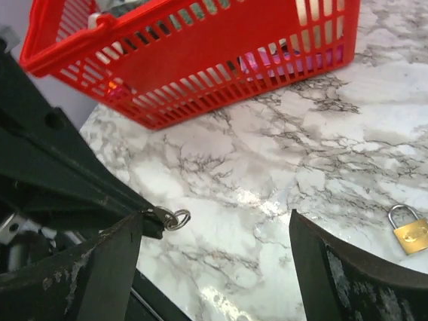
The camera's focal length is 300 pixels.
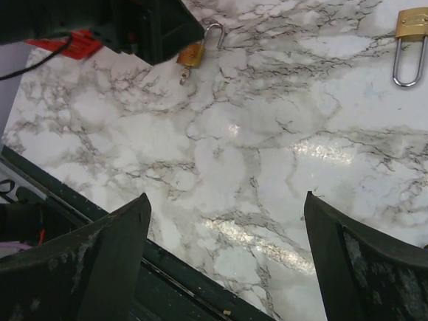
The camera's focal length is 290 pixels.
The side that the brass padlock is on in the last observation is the right.
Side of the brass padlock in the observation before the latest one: right.
